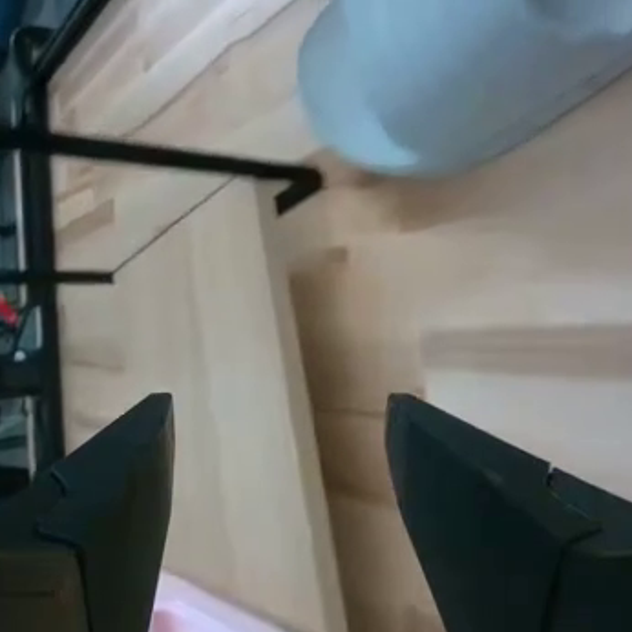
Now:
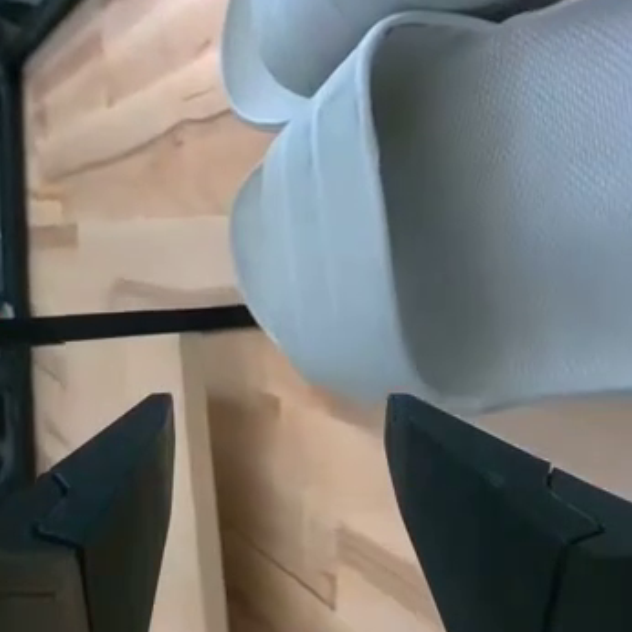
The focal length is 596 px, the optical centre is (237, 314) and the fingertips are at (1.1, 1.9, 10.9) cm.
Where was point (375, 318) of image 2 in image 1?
out of view
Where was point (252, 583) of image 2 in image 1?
[333, 450]
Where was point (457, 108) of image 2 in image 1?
out of view
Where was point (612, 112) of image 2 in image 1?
out of view
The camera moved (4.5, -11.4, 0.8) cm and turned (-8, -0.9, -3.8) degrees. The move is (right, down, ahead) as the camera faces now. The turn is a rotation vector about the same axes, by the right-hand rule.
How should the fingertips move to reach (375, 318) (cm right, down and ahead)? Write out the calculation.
Match in image 1: out of view, so can't triangulate
Estimated depth ≈ 14.2 cm
Right of the camera = (x − centre x) × depth ÷ focal length = (375 − 237) × 14.2 ÷ 596 = 3.3 cm
Down from the camera = (y − centre y) × depth ÷ focal length = (318 − 314) × 14.2 ÷ 596 = 0.1 cm
Offset = (right, down, depth) − fingertips = (3.3, 0.1, 14.2) − (1.1, 1.9, 10.9) = (2.2, -1.8, 3.3) cm
Would closing now pinch that exact spot? no
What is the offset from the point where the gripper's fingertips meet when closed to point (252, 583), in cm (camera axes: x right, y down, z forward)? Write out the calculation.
Match in image 1: (333, 450)
Lens distortion: small
Corrected for the turn = (333, 450) rotated by (8, 0.9, 3.8) degrees = (334, 371)
Disparity in y = 371 − 583 = -212 px
Pixels from centre = 371 − 314 = 57 px
Depth = (focal length × move down − pixels from centre × move ahead) ÷ disparity = (596 × (-11.4) − 57 × 0.8) ÷ (-212) = (-6794.4 − 45.6) ÷ (-212) = -6840 ÷ (-212) = 32.3 cm
Right of the camera = (x − centre x) × depth ÷ focal length = (252 − 237) × 32.3 ÷ 596 = 0.8 cm
Down from the camera = (y − centre y) × depth ÷ focal length = (583 − 314) × 32.3 ÷ 596 = 14.6 cm
Offset = (right, down, depth) − fingertips = (0.8, 14.6, 32.3) − (1.1, 1.9, 10.9) = (-0.3, 12.7, 21.4) cm
Would closing now pinch that exact spot? no
